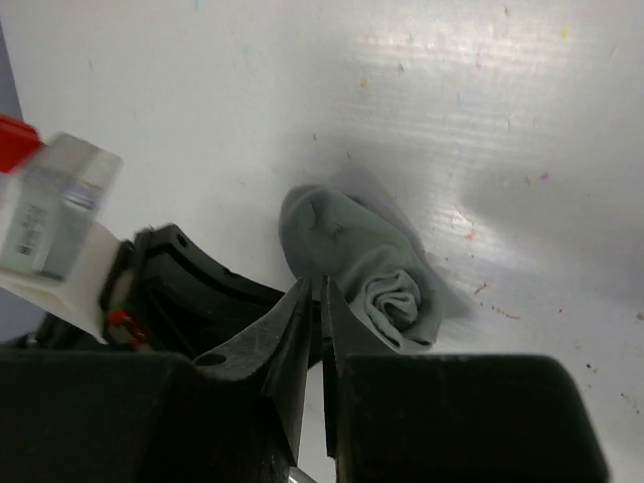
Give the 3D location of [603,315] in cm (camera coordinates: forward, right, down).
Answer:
(16.4, 11.5, 3.2)

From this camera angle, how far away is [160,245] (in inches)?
7.32

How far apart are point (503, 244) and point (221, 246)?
217mm

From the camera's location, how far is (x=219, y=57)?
26.3cm

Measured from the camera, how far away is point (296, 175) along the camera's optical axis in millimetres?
249

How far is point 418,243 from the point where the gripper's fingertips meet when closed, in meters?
0.081

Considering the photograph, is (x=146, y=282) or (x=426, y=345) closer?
(x=146, y=282)

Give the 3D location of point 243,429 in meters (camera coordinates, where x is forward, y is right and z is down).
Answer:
(0.061, -0.013, 0.029)

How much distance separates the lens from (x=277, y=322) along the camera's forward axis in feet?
0.334

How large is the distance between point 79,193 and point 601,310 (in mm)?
206

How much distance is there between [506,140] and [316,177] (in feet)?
0.360

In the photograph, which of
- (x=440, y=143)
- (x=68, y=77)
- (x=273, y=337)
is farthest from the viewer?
(x=68, y=77)

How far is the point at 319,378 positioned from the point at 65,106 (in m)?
0.404

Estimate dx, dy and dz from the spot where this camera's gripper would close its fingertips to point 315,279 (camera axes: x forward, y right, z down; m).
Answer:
(0.088, -0.003, 0.005)

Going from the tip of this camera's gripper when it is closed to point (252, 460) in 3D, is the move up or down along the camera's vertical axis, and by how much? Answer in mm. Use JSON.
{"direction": "down", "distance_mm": 21}

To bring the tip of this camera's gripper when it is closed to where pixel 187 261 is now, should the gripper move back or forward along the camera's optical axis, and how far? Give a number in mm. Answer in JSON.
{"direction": "forward", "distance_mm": 43}

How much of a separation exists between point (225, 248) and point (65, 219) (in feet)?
0.597

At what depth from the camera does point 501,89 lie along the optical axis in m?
0.165

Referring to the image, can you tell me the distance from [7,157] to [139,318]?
0.236ft

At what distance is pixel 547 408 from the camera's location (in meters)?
0.031

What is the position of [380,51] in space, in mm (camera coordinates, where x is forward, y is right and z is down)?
(193, 25, -92)

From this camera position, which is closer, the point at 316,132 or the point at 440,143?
the point at 440,143

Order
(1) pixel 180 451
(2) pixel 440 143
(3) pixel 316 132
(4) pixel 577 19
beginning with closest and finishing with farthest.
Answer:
(1) pixel 180 451, (4) pixel 577 19, (2) pixel 440 143, (3) pixel 316 132

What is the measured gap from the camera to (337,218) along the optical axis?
21.7 centimetres

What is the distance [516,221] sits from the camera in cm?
17.6

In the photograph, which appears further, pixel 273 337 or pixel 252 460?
pixel 273 337

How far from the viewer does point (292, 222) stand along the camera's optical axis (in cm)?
22.2
